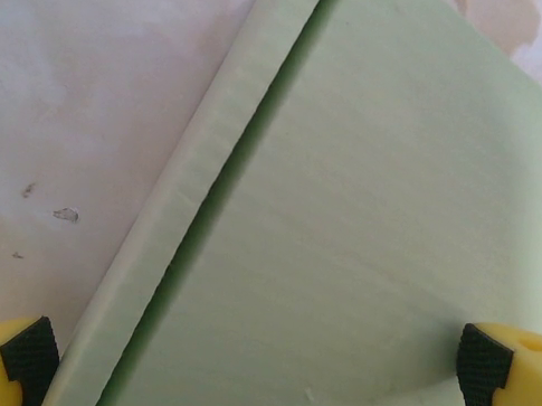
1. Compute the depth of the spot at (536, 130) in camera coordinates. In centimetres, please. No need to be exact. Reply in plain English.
Depth: 9 cm.
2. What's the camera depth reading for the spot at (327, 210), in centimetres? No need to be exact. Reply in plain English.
Depth: 8 cm.
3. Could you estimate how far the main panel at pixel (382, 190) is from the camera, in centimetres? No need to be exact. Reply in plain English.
I'd say 8 cm.
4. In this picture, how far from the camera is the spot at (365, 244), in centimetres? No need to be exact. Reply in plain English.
Estimated at 8 cm.
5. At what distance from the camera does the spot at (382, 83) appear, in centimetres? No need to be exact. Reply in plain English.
The camera is 8 cm from the spot at (382, 83).
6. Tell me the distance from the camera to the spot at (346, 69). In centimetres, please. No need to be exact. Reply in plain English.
Roughly 7 cm.
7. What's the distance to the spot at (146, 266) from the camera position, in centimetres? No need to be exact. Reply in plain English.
Somewhere near 7 cm.
